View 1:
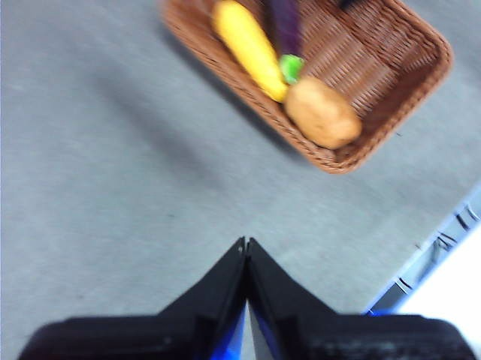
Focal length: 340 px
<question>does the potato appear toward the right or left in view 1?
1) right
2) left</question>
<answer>1)</answer>
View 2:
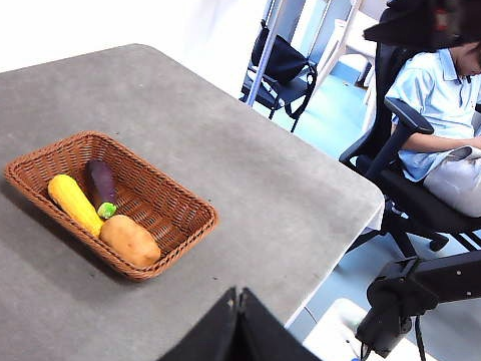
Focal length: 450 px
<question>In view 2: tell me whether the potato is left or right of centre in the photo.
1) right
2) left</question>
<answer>2)</answer>
